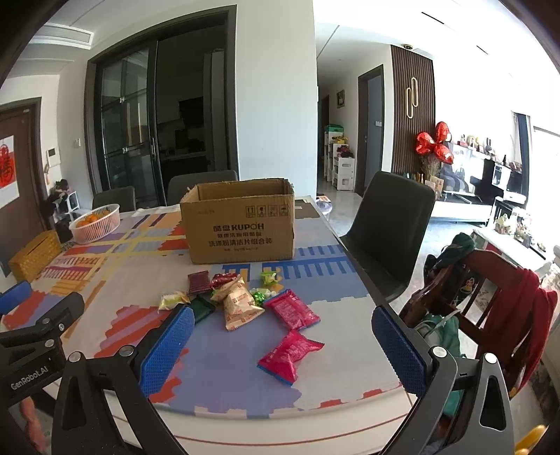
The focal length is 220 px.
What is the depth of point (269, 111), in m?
1.367
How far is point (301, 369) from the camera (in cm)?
24.7
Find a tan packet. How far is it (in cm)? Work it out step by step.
Pixel: (239, 306)
Edge pixels: (227, 294), (247, 323)
Size in the image = √((247 − 227)² + (323 − 294)²) = 35 px
True size ≈ 5.5 cm
Distance = focal length × true size / size in the image = 220 × 5.5 / 35 = 34.6 cm
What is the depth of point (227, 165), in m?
1.606
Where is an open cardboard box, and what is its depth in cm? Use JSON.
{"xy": [239, 224], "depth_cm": 42.4}
